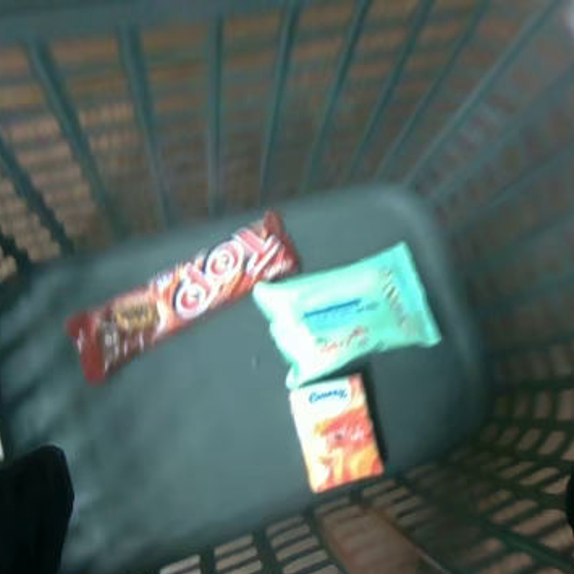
Is a rightward sweep from the image centre the one that risks meeting the red snack packet seen at (115, 330)?
no

To put a marker next to the teal packet seen at (346, 312) on the side nearest the red snack packet seen at (115, 330), should it go on the left or right of the teal packet seen at (346, 312) in the photo?
left

